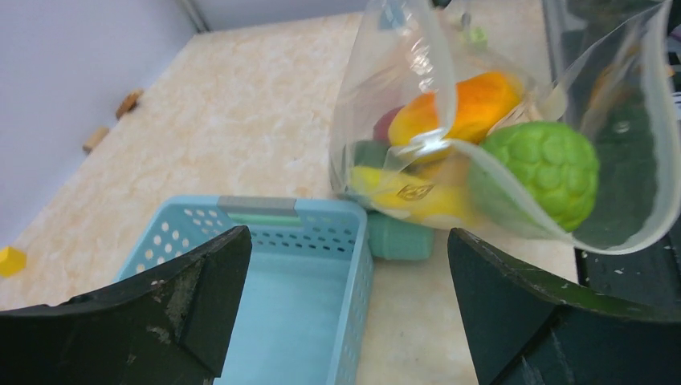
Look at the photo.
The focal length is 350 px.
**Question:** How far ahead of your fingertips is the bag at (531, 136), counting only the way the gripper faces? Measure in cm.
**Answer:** roughly 6.9 centimetres

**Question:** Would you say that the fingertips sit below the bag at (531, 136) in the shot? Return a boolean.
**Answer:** true

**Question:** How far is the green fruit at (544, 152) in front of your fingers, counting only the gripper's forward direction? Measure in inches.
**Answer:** roughly 2.2 inches

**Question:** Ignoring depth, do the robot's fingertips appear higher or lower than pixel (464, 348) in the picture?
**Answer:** higher

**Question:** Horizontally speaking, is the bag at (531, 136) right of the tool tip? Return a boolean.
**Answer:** true

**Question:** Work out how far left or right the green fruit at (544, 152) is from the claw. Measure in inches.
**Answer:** 4.3 inches right

